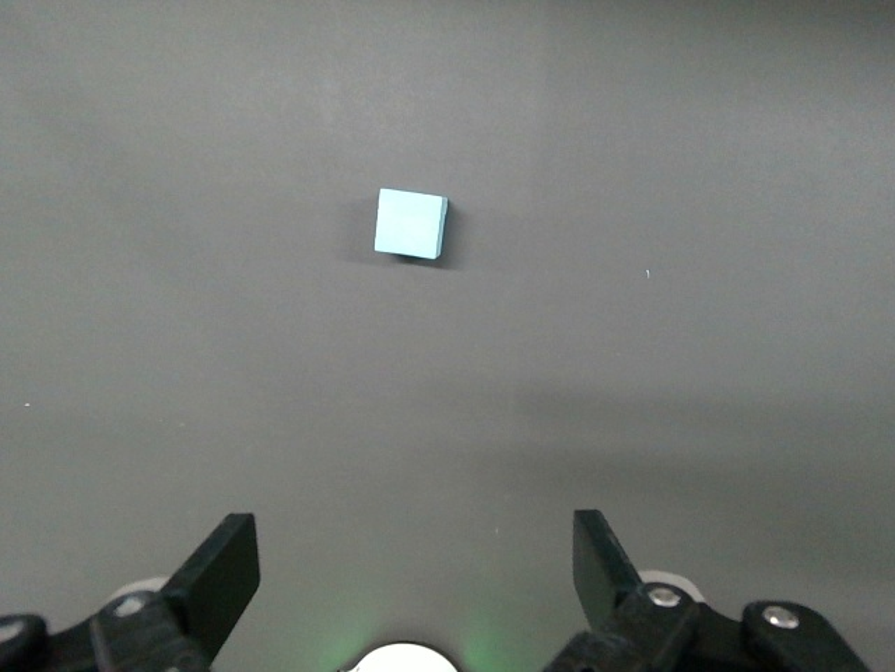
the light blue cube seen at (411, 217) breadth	63 millimetres.
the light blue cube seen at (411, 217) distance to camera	514 millimetres.
